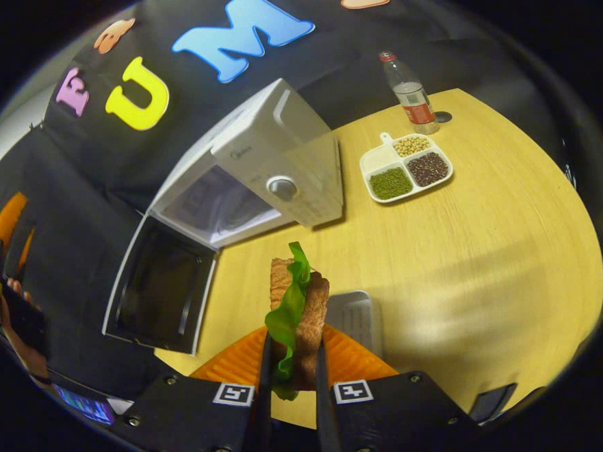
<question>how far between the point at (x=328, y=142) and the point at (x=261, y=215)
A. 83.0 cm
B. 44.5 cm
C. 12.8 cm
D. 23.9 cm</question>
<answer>D</answer>
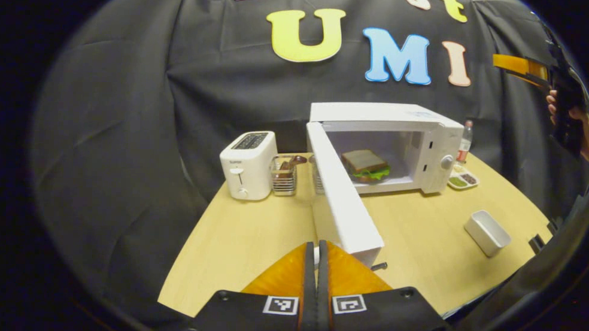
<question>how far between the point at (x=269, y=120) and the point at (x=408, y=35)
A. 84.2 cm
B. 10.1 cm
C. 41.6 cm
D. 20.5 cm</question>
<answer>A</answer>
